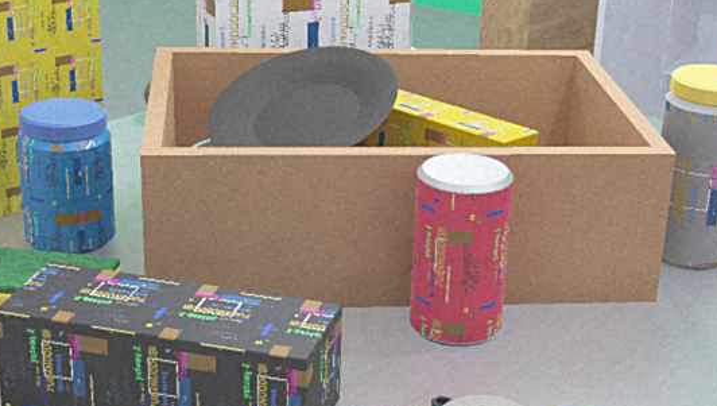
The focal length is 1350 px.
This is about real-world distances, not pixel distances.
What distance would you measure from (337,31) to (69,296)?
48.3 cm

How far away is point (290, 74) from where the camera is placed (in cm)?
110.2

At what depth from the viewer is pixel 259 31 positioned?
1214 millimetres

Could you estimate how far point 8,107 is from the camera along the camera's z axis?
109.7 centimetres

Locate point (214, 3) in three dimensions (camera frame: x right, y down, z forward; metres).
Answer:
(-0.125, -0.174, 1.187)

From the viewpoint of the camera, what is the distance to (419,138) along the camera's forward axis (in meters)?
1.048

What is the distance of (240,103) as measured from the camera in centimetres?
108.4

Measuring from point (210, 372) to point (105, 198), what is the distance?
29.7cm

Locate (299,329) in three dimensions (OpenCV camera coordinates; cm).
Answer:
(-3.5, 7.6, 81.3)

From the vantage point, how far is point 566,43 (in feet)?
9.024

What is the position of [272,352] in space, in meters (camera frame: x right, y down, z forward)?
(-0.050, 0.087, 0.786)

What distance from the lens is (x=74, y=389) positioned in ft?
2.727

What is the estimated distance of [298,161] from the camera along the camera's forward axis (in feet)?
3.095

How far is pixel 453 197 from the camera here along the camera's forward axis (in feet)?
2.934
